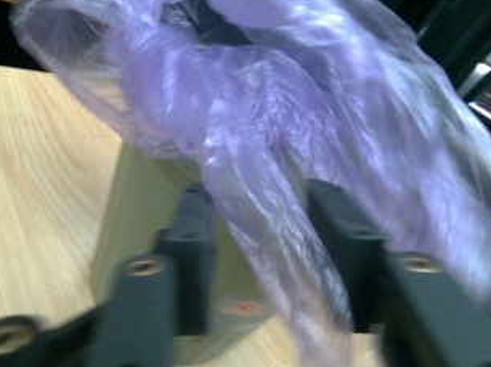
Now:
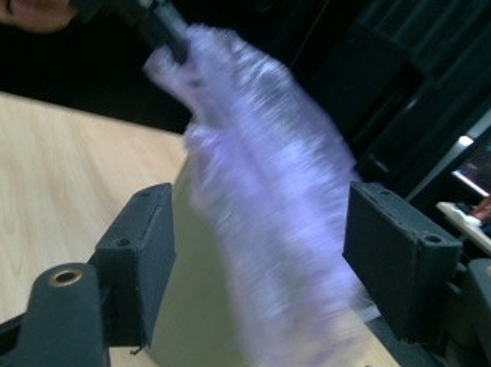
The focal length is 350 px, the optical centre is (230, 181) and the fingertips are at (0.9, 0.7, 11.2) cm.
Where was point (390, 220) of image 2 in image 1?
[328, 216]
